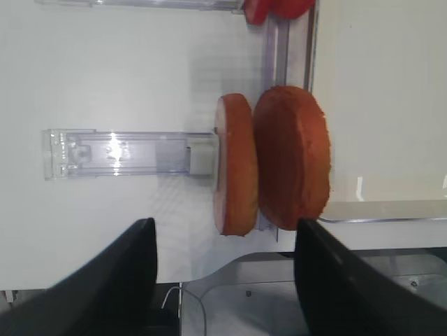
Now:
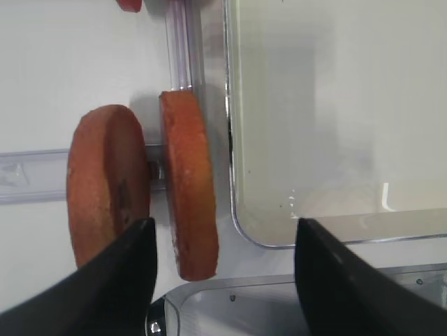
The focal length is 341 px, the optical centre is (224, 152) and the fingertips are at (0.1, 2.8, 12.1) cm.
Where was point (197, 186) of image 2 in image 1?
[320, 150]
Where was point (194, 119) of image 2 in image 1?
[314, 104]
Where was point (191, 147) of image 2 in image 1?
[314, 122]
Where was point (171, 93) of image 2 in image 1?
[286, 87]
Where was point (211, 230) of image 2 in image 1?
[326, 184]
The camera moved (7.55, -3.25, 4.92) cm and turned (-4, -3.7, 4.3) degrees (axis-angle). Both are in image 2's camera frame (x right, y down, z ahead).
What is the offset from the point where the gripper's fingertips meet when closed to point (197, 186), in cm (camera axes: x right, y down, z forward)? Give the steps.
Same point in image 1: (320, 150)
Lens distortion: small
With the camera's turn undone = (320, 150) rotated by (4, 3.7, -4.3) degrees = (343, 118)
Parallax in x = 343 - 197 = 146 px
Pixels from centre = 343 - 224 = 119 px
Depth = (focal length · move right - pixels from centre · move ahead) / parallax = (341 · 7.55 - 119 · 4.92) / 146 = (2574.55 - 585.48) / 146 = 1989.07 / 146 = 13.6 cm
Right of the camera = (x - centre x) · depth / focal length = (197 - 224) · 13.6 / 341 = -1.1 cm
Down from the camera = (y - centre y) · depth / focal length = (186 - 152) · 13.6 / 341 = 1.4 cm
Offset = (right, down, depth) - fingertips = (-1.1, 1.4, 13.6) - (0.1, 2.8, 12.1) = (-1.2, -1.4, 1.5) cm
If I closed now, would that point be between the fingertips? no
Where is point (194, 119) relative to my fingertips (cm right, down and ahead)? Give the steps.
Same point in image 1: (314, 104)
Lens distortion: small
With the camera's turn undone = (314, 104) rotated by (4, 3.7, -4.3) degrees = (334, 71)
Parallax in x = 334 - 194 = 140 px
Pixels from centre = 334 - 224 = 110 px
Depth = (focal length · move right - pixels from centre · move ahead) / parallax = (341 · 7.55 - 110 · 4.92) / 140 = (2574.55 - 541.2) / 140 = 2033.35 / 140 = 14.5 cm
Right of the camera = (x - centre x) · depth / focal length = (194 - 224) · 14.5 / 341 = -1.3 cm
Down from the camera = (y - centre y) · depth / focal length = (119 - 152) · 14.5 / 341 = -1.4 cm
Offset = (right, down, depth) - fingertips = (-1.3, -1.4, 14.5) - (0.1, 2.8, 12.1) = (-1.4, -4.2, 2.4) cm
If I closed now, would that point be between the fingertips? no
